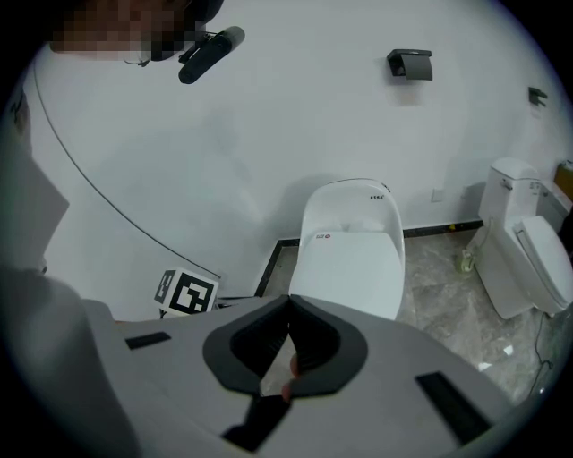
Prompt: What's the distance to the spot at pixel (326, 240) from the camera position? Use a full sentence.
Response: Measured from the camera, the spot at pixel (326, 240) is 53.6 cm away.

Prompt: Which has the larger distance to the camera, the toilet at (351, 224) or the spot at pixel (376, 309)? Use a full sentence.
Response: Ranking the toilet at (351, 224) and the spot at pixel (376, 309) by depth, the farther comes out as the toilet at (351, 224).

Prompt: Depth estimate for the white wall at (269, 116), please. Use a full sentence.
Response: The white wall at (269, 116) sits 58.5 cm from the camera.

